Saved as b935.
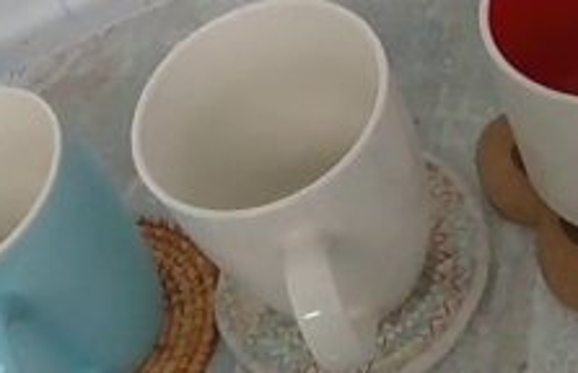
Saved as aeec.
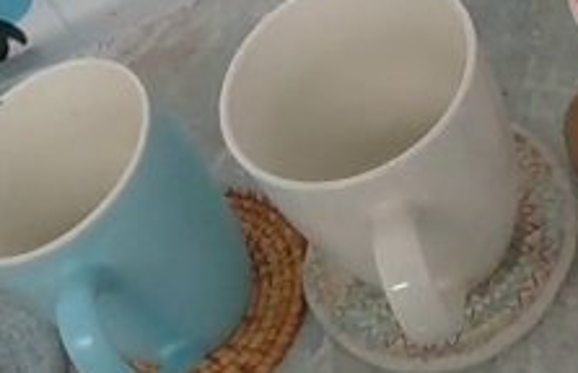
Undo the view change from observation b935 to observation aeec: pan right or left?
right
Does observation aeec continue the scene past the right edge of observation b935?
no
